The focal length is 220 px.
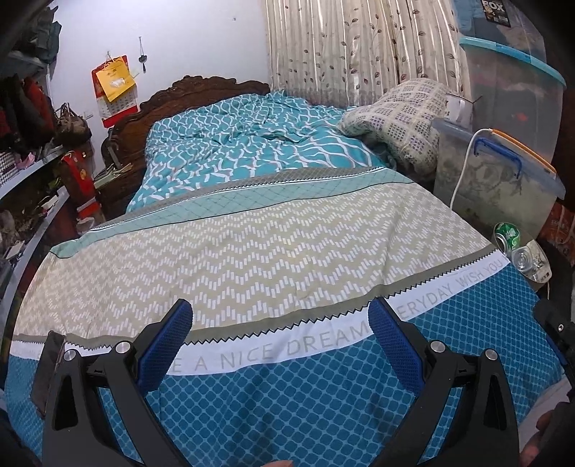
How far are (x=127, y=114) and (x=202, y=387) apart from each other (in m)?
2.290

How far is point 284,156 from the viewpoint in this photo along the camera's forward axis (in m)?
0.824

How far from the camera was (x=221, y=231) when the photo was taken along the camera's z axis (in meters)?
0.411

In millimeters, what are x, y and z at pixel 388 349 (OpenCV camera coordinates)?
(51, 52, 89)

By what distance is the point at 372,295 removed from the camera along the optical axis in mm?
265

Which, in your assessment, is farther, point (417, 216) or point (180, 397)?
point (417, 216)

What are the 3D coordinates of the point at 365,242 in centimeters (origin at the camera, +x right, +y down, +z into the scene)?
(13.9, 0.1, 35.6)

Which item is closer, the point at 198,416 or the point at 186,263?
the point at 198,416

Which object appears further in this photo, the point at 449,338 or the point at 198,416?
the point at 449,338

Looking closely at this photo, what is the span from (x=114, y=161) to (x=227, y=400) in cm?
220.3

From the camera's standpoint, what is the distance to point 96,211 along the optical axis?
4.396 ft

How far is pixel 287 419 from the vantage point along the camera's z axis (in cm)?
16.2

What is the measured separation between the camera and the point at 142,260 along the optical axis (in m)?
0.366

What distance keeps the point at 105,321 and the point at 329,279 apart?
35.7cm

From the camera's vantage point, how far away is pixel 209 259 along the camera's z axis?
0.360m

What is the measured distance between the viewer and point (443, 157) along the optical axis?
1.677ft

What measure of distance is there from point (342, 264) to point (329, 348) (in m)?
0.140

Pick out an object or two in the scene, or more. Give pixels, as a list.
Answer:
- can (506, 235)
